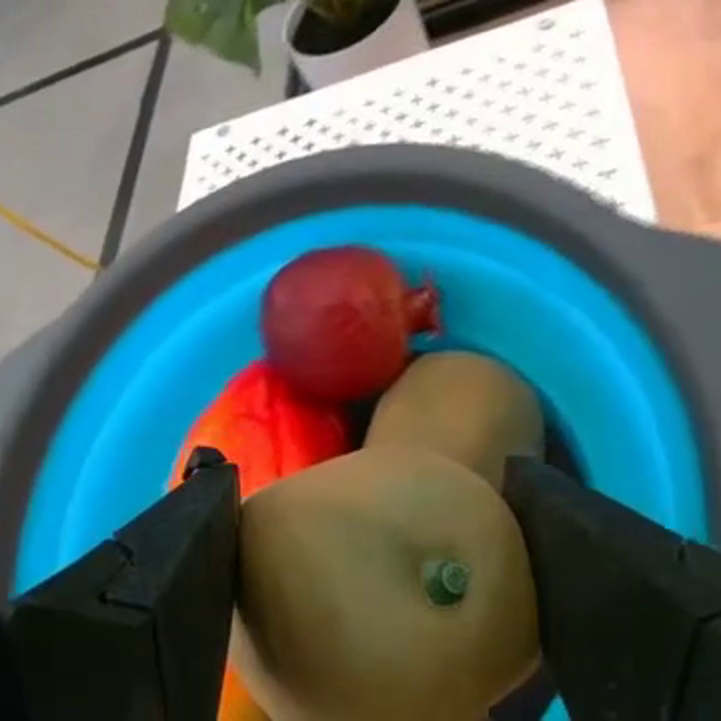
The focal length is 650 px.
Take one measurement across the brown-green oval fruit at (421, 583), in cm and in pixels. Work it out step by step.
Physical size ≈ 4.2 cm
Edges: (239, 583), (531, 583)
Apparent size = 531 − 239 = 292 px
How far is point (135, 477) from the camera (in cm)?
21.5
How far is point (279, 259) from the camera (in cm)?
20.9
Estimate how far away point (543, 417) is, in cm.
17.8
